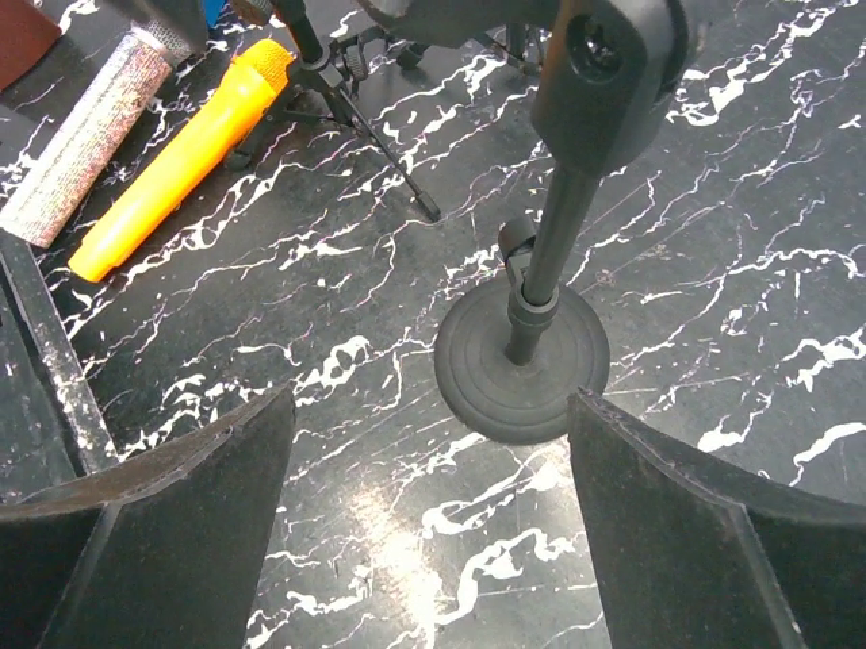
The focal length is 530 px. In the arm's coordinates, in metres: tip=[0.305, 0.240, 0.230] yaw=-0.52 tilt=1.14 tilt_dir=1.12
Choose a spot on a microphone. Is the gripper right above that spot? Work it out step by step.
Microphone: pixel (257, 75)
Going straight down, the gripper lands at: (476, 445)
Error right in the image ≈ -0.157 m
Error up in the image ≈ 0.268 m
Image right, in the arm's axes = (cos(yaw), sin(yaw)) = (cos(-0.52), sin(-0.52)) = (0.868, -0.497)
Image up, in the arm's axes = (-sin(yaw), cos(yaw)) = (0.497, 0.868)
Move = error right × image right + error up × image up = -0.157 × (0.868, -0.497) + 0.268 × (0.497, 0.868) = (-0.003, 0.311) m
Goal = tip + move = (0.305, 0.240) + (-0.003, 0.311) = (0.302, 0.551) m
Distance to move = √((-0.003)² + 0.311²) = 0.311 m
Lined up (within 0.02 m)? 0.311 ≥ 0.02, so no
